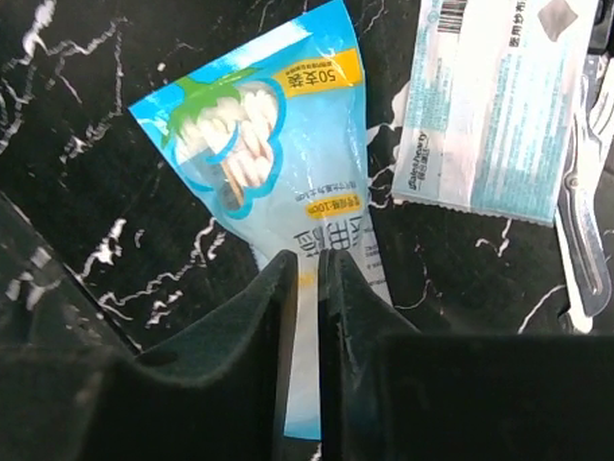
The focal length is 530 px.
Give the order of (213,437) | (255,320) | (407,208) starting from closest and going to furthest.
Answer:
(213,437)
(255,320)
(407,208)

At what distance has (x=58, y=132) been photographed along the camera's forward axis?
26.2cm

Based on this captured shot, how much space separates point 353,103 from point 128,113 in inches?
4.55

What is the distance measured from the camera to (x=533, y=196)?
179 mm

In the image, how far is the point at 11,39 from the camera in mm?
262

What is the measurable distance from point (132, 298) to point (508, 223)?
17.7 centimetres

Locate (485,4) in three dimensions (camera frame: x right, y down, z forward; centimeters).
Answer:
(6.0, -7.6, 17.2)

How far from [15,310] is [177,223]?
4.69 inches

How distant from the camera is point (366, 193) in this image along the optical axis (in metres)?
0.186

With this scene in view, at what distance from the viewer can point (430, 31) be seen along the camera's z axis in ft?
0.602

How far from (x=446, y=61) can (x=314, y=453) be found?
0.574ft

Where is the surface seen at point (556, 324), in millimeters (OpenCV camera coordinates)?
(92, 34, 192)

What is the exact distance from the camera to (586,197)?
0.580 feet

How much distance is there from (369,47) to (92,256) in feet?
0.554

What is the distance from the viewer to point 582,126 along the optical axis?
172mm

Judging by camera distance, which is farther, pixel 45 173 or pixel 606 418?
pixel 45 173

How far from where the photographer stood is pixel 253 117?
187 millimetres

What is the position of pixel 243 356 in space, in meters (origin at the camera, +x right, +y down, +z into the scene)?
(-0.009, 0.017, 0.074)

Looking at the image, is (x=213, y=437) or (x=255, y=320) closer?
(x=213, y=437)

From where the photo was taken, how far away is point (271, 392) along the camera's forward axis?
0.348ft

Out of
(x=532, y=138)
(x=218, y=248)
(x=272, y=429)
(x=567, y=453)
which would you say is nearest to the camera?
(x=567, y=453)

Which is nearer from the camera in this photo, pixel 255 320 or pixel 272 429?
pixel 255 320

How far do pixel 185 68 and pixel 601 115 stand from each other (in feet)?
0.545
